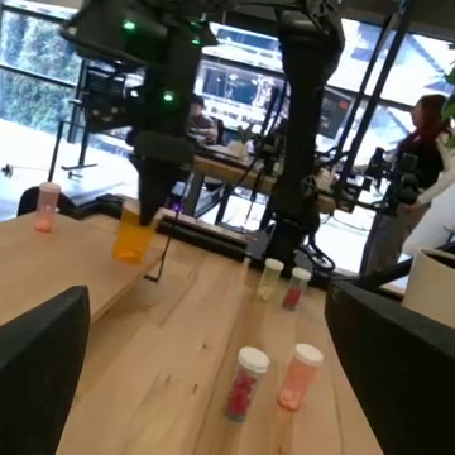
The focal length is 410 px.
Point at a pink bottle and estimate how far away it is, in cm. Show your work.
Location: (307, 359)
Edge pixels: (283, 406), (312, 346)
Size in the image = √((312 − 283)² + (406 − 346)²) = 67 px
Real size ≈ 6.4 cm
Depth = focal length × real size / size in the image = 410 × 6.4 / 67 = 39.2 cm
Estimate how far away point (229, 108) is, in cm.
346.8
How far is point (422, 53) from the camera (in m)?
3.248
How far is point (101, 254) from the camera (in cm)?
51.9
